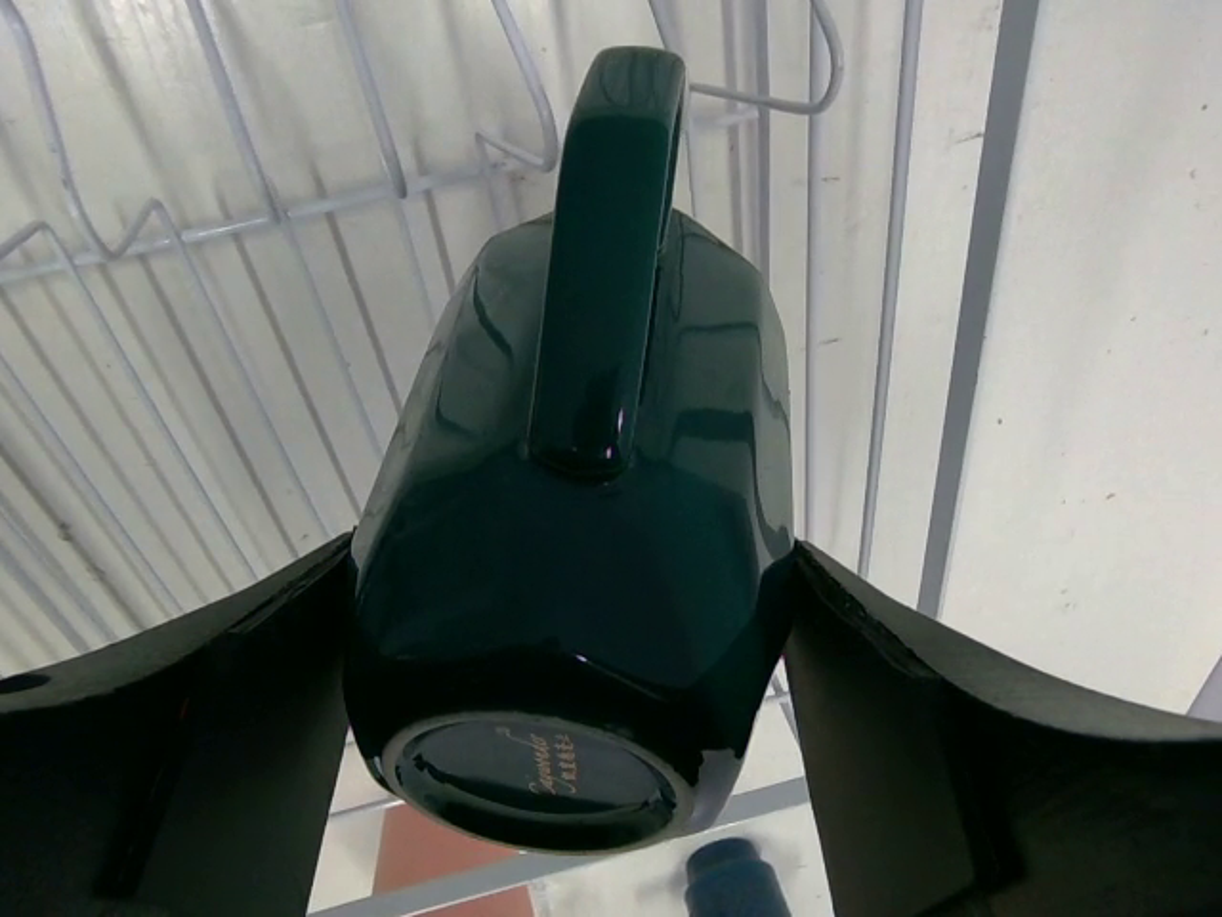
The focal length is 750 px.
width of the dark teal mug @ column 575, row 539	0.068 metres
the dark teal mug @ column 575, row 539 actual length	0.120 metres
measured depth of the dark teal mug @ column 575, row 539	0.102 metres
